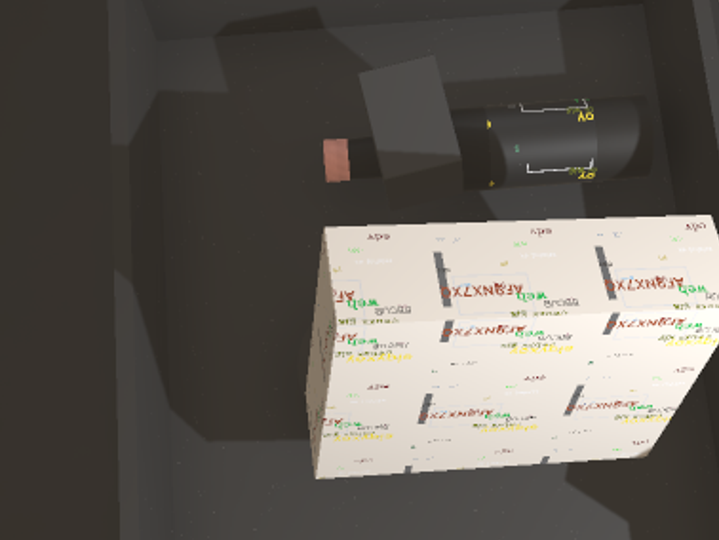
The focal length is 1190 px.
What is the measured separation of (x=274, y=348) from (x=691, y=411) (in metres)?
0.298

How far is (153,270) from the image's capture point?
0.825m

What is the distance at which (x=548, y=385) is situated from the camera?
678 millimetres

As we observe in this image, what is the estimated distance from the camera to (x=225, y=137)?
90.8 centimetres

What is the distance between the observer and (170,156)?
90.4 centimetres

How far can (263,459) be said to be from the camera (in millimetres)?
826

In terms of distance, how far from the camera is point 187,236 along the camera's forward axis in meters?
0.882

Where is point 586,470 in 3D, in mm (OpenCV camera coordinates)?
(158, 139, 817)

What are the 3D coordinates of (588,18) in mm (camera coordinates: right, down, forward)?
(178, -195, 933)

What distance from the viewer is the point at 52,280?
0.877 m

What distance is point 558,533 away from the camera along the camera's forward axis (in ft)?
2.635

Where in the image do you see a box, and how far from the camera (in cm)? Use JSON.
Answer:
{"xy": [508, 341], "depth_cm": 63.4}
